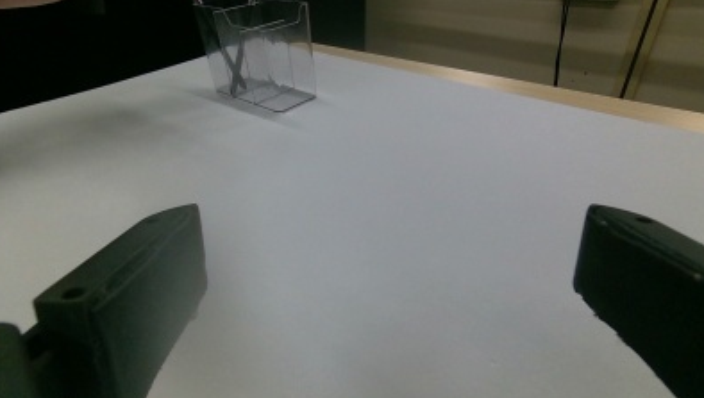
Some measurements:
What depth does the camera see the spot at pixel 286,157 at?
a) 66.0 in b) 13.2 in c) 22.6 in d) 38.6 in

b

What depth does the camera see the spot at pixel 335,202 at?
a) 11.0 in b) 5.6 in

a

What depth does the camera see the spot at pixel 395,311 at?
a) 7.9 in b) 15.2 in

a

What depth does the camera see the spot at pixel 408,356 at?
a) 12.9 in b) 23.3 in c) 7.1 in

c

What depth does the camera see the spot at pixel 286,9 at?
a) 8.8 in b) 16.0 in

b

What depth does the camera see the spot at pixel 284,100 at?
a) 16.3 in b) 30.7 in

a

